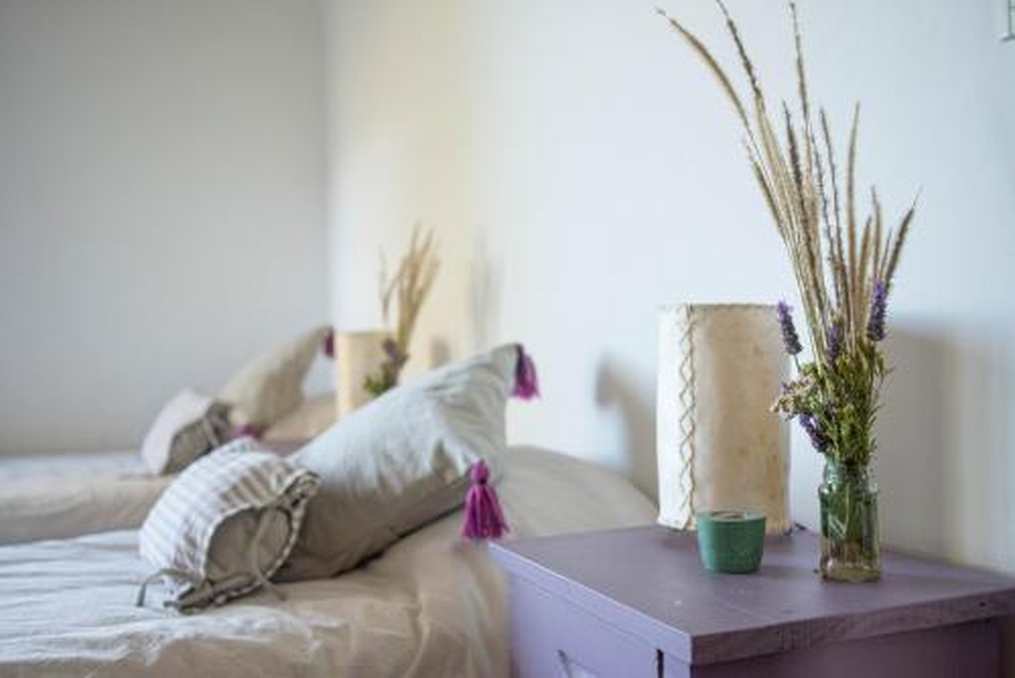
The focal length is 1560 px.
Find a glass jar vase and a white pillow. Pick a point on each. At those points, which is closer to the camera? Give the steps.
Glass jar vase: pixel (849, 524), depth ≈ 161.7 cm
White pillow: pixel (400, 461), depth ≈ 208.9 cm
Depths: 161.7 < 208.9
Closer to the camera: glass jar vase
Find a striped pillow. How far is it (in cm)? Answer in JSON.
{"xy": [226, 524], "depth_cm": 202.2}
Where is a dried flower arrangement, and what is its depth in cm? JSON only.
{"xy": [407, 305], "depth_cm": 311.8}
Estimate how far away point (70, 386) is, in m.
4.085
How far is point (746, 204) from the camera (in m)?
1.996
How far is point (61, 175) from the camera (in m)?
4.065
